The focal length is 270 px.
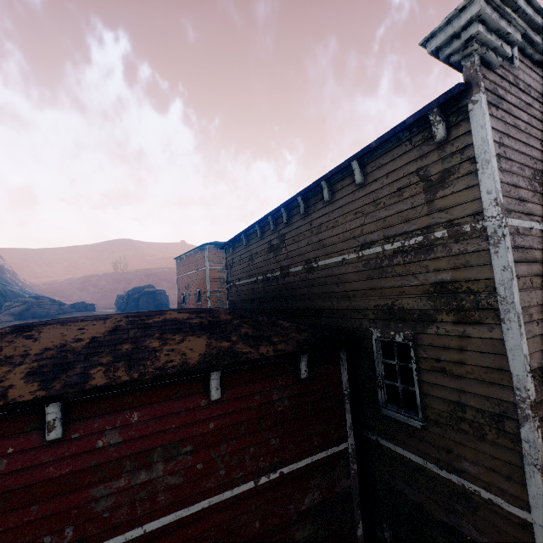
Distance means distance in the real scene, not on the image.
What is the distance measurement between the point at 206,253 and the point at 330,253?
62.4ft

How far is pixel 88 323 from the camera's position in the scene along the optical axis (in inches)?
210

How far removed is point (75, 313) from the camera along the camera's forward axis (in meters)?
45.4

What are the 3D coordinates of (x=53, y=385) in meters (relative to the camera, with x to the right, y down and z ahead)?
(-2.85, 1.50, 3.56)

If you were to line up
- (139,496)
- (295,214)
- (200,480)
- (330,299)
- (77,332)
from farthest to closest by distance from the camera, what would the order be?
1. (295,214)
2. (330,299)
3. (77,332)
4. (200,480)
5. (139,496)

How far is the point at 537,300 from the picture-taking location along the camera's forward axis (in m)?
4.09

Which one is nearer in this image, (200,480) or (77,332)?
(200,480)

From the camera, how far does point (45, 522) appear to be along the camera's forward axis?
3.41m

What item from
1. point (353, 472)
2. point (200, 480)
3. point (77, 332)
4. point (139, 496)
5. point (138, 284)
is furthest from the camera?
point (138, 284)

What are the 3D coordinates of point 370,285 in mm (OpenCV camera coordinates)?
(2152, 305, 5910)

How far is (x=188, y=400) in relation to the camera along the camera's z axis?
4363mm

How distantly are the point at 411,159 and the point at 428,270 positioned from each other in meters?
2.08

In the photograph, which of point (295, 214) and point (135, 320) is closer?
point (135, 320)

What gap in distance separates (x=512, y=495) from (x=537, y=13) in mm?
7893

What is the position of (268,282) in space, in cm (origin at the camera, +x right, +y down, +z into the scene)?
(-11, 40, 1016)

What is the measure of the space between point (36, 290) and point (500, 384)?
93962mm

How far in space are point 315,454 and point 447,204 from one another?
17.0 ft

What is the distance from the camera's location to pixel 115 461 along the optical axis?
12.6 feet

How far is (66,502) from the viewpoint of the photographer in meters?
3.53

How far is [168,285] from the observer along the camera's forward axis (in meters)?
77.1

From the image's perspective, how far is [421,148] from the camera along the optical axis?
4.86 meters

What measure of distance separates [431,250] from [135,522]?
20.3ft

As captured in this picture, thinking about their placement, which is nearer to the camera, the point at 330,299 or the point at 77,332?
the point at 77,332
